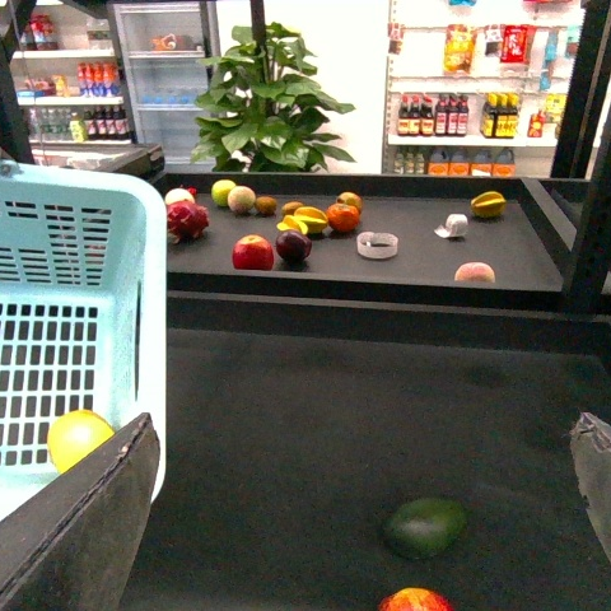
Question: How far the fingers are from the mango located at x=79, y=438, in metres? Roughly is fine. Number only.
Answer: 0.41

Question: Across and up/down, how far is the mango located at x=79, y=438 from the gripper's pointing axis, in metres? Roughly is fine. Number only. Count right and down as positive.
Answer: [-0.21, 0.24]

